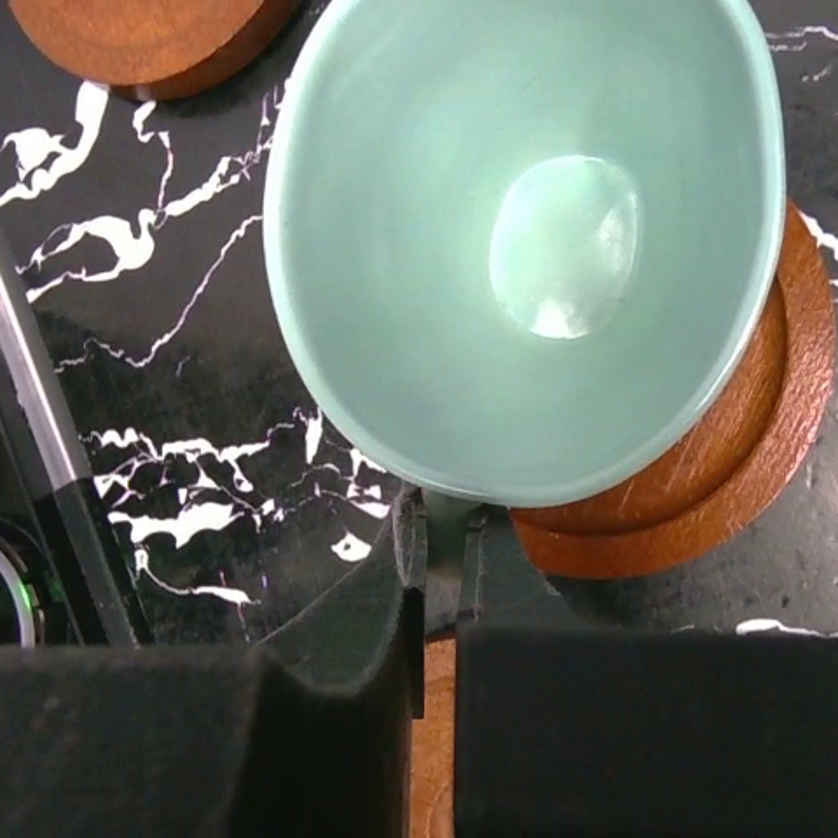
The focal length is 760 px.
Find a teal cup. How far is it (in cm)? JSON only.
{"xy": [522, 210], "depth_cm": 16.8}
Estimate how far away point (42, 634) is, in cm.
22.7
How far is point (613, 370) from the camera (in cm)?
15.1
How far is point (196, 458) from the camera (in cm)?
22.5
